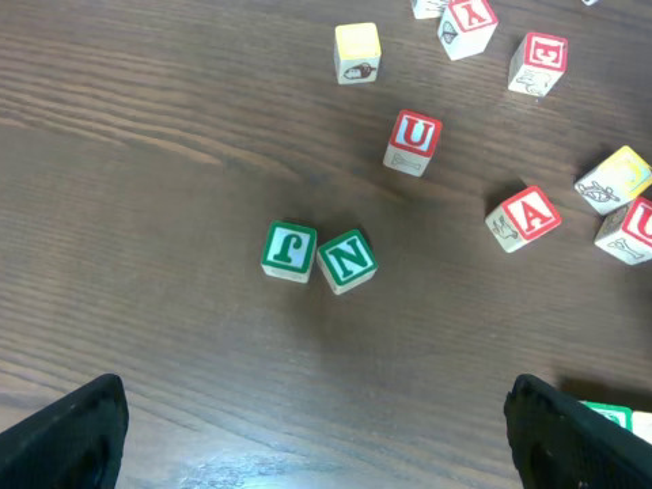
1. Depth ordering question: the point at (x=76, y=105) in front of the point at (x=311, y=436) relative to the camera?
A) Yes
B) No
B) No
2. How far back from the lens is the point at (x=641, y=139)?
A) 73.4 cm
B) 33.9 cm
B) 33.9 cm
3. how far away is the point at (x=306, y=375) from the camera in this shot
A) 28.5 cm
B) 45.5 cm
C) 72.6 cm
A) 28.5 cm
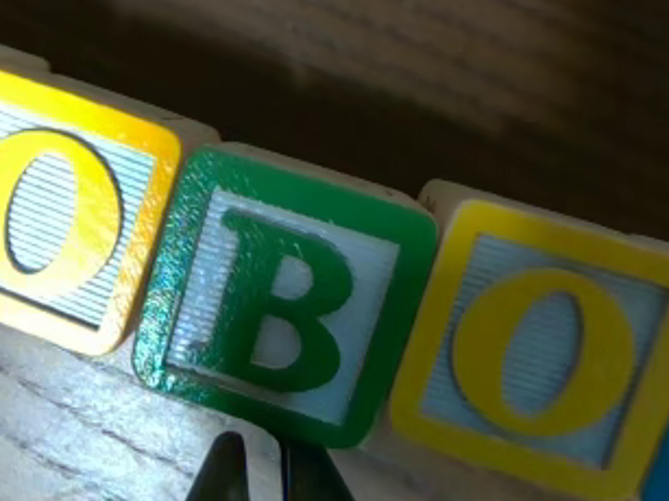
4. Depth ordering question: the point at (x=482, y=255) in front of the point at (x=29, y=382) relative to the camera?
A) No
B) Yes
B) Yes
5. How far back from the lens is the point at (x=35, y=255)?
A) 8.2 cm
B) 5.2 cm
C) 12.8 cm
A) 8.2 cm
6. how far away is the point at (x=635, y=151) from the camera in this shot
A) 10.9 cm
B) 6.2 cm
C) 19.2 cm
A) 10.9 cm
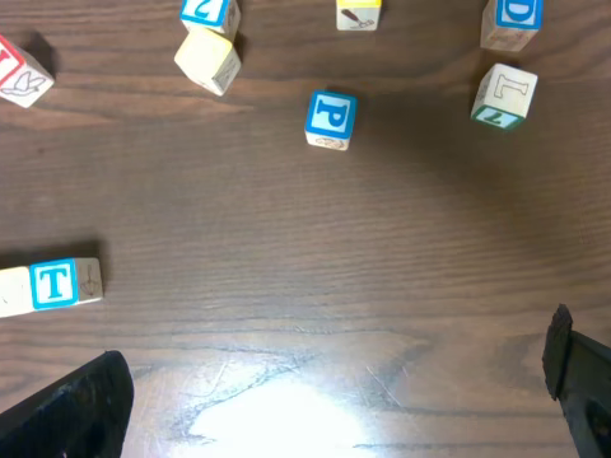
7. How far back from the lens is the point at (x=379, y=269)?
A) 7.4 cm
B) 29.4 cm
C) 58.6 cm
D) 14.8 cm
B) 29.4 cm
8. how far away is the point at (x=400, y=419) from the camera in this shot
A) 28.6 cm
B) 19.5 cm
A) 28.6 cm
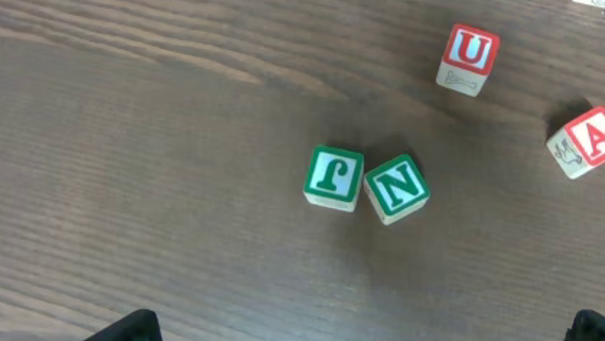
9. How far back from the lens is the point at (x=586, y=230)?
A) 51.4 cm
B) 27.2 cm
B) 27.2 cm
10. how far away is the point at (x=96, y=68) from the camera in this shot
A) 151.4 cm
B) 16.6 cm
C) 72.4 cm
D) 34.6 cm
D) 34.6 cm
